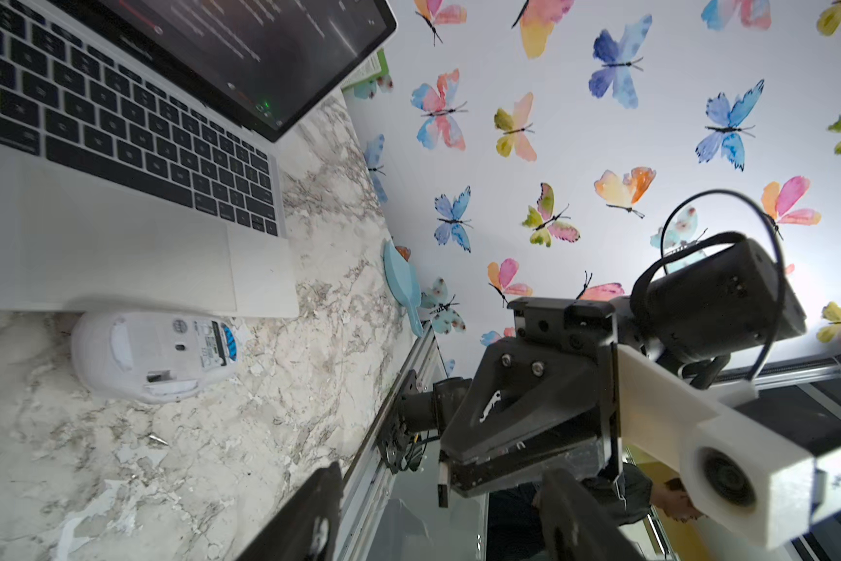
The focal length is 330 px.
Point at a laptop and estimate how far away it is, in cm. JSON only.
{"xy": [135, 104], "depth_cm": 27.9}
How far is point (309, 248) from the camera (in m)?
0.473
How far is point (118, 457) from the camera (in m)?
0.221
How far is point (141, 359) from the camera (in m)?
0.217
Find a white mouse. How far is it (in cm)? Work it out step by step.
Pixel: (148, 356)
Edge pixels: (152, 403), (158, 311)
Apparent span = sqrt((158 - 152)**2 + (403 - 311)**2) = 92 px
True span ~ 6.0 cm
Distance = focal length * true span / apparent span = 330 * 6.0 / 92 = 21.5 cm
